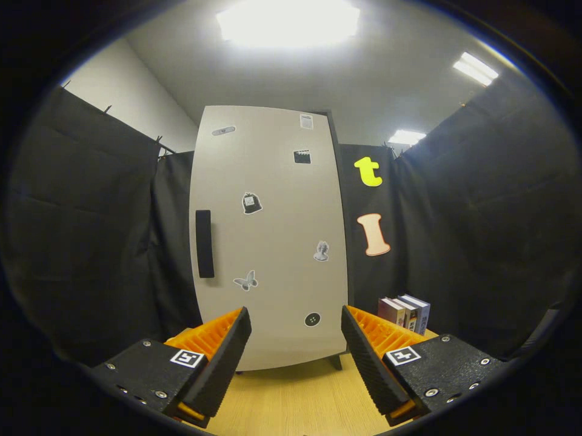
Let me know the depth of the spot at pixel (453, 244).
96.9 centimetres

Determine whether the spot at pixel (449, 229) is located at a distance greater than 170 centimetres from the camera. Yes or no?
No

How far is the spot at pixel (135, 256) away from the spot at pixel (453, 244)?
191.6 centimetres

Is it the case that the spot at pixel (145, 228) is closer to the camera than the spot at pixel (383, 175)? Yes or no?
Yes

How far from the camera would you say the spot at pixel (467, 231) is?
87.0 centimetres

